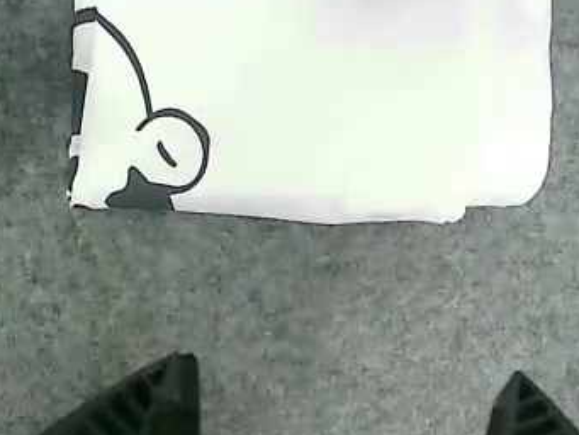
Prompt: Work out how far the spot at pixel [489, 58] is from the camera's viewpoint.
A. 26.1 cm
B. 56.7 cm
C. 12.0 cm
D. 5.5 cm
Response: A.

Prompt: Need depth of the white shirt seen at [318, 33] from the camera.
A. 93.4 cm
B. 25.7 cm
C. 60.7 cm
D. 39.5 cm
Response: B.

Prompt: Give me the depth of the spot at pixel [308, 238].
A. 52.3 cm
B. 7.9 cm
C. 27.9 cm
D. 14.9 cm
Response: C.

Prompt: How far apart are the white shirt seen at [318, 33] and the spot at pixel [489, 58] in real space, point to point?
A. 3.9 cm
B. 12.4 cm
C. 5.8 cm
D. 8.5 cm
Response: C.

